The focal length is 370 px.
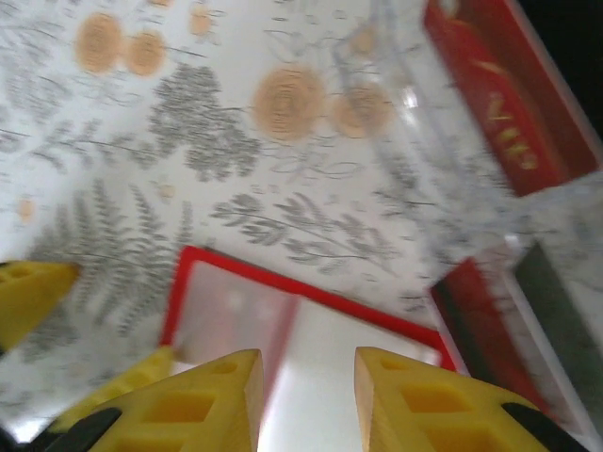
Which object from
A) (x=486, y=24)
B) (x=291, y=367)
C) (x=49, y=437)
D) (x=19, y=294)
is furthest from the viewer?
(x=19, y=294)

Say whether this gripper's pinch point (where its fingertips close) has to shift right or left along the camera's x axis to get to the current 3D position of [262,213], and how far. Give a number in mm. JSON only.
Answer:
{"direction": "left", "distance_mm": 25}

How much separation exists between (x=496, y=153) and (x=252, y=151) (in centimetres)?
12.5

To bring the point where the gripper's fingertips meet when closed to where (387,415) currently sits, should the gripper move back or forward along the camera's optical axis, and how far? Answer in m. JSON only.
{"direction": "back", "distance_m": 0.032}

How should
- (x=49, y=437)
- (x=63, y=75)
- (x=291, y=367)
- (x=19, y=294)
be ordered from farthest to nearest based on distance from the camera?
(x=63, y=75), (x=19, y=294), (x=291, y=367), (x=49, y=437)

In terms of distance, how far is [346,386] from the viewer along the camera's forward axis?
0.630 ft

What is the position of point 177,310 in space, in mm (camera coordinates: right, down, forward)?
(-77, 52, 224)

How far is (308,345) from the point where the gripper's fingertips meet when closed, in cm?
10.8

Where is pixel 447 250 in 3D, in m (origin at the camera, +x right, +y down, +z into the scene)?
(0.069, 0.012, 0.177)

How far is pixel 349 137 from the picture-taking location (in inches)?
7.57

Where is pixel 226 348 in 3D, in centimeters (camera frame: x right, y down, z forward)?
(-4.5, 7.1, 21.2)

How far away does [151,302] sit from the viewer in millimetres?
232

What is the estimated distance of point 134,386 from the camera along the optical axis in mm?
179

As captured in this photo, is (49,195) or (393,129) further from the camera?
(49,195)

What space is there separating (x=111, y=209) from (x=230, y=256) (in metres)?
0.094

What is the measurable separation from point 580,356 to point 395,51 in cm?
16.6

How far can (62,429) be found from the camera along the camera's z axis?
0.151 metres

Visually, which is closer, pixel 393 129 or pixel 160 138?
pixel 393 129

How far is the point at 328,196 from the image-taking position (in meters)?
0.196

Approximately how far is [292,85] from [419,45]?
6.8cm

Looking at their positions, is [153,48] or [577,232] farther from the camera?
[153,48]

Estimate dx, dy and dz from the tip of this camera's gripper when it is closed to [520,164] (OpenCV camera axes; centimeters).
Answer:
(7.7, -5.8, 3.8)

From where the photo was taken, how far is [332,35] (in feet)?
0.639

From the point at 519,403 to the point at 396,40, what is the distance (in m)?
0.174

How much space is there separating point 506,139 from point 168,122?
18.7cm

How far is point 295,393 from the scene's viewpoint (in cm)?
20.1

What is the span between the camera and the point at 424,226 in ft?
0.592
